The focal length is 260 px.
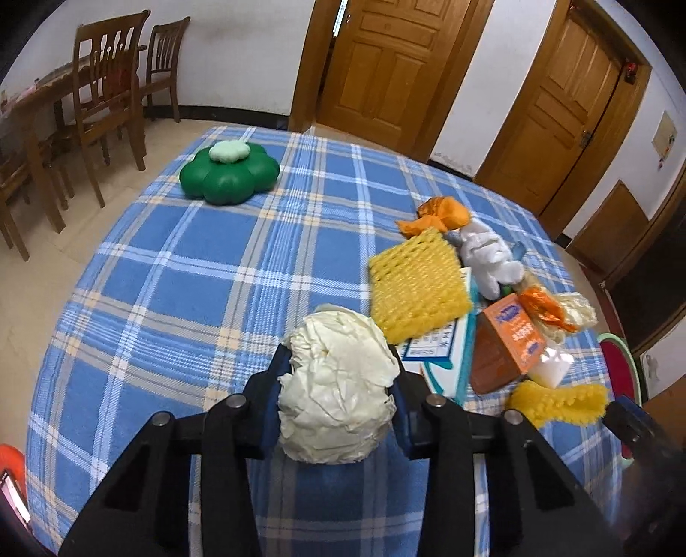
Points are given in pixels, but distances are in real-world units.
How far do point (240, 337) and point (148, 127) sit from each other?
7.866 ft

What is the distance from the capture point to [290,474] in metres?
0.103

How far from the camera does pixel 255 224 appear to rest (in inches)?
7.89

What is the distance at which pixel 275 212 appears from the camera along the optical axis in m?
0.215

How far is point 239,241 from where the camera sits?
0.609 ft

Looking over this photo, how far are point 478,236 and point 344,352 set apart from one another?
180 mm

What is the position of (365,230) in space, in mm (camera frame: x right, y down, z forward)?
(22, -46, 225)

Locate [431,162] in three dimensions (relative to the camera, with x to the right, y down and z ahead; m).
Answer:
(0.618, -0.825, 1.590)

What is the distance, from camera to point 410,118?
156.2cm

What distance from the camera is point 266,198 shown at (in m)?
0.223

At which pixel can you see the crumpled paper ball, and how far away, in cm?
[339,386], 8.1 cm

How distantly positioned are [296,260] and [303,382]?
0.119m

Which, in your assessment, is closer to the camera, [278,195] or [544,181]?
[278,195]

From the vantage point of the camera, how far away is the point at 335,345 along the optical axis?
0.306ft

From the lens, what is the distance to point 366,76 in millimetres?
1443

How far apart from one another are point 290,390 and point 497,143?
190.1 centimetres

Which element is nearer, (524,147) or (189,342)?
(189,342)

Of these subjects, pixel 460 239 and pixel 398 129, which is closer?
pixel 460 239
